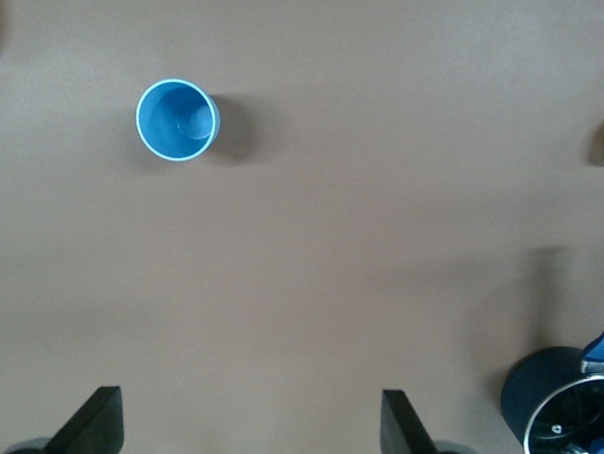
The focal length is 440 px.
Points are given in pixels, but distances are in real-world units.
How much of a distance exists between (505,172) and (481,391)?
12.54 inches

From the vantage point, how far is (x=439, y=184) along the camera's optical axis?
0.56 m

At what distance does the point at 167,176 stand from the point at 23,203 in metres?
0.19

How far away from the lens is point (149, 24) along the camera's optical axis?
1.668ft

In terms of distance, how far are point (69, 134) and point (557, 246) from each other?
25.30 inches

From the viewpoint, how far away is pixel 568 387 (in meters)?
0.55

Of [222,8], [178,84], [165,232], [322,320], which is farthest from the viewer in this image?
[322,320]

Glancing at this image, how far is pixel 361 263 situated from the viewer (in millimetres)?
586

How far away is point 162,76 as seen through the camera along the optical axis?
1.715 feet

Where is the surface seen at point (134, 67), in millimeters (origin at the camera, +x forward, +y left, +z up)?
(519, 199, 189)

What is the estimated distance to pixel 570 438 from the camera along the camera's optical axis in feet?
1.89

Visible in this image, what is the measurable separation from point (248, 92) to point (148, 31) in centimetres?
13.5

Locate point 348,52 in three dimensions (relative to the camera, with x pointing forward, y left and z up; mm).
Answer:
(524, -54, 204)

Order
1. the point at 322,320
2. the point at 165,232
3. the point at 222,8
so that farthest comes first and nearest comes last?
the point at 322,320 → the point at 165,232 → the point at 222,8

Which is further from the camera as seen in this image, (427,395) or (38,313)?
(427,395)

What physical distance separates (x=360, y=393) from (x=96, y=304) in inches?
15.48

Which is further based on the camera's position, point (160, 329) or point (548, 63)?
point (160, 329)

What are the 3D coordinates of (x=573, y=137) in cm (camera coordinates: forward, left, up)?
(55.6, -33.5, 11.1)

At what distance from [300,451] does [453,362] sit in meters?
0.26

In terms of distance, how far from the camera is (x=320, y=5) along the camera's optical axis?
0.51 m

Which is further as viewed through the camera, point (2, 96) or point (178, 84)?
point (2, 96)

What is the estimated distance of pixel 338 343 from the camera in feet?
2.01

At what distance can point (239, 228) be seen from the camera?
0.57 meters
